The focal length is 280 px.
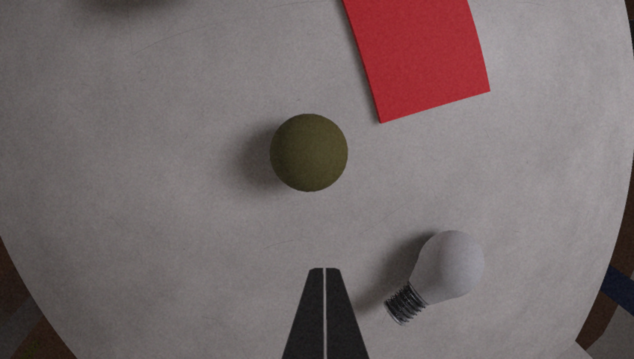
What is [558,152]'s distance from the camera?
203 millimetres

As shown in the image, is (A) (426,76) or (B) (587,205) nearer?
(A) (426,76)

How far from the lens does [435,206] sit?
198 millimetres

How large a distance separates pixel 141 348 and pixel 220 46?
0.28 meters

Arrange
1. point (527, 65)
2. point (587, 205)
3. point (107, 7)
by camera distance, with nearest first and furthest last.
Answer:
point (107, 7) → point (527, 65) → point (587, 205)

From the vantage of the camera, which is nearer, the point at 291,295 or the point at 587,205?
the point at 291,295

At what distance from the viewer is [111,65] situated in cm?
14.1

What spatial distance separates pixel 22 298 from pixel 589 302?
156.7cm

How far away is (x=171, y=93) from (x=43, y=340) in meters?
2.74

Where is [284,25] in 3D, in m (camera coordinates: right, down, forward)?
(-0.019, -0.092, 0.151)

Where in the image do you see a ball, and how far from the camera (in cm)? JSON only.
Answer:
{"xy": [309, 152], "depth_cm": 13.2}

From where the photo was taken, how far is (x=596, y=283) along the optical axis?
0.988ft

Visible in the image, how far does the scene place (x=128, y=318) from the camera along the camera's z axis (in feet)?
0.64

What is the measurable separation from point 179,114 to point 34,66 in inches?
5.72

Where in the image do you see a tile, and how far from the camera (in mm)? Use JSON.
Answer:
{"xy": [417, 53], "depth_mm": 160}

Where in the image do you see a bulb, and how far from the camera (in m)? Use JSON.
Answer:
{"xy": [438, 274], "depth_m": 0.167}

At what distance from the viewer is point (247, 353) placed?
0.22 meters

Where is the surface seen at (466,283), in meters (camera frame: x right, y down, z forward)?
(0.100, 0.069, 0.160)

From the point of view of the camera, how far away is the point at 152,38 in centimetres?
14.1

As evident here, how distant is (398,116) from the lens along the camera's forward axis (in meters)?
0.17
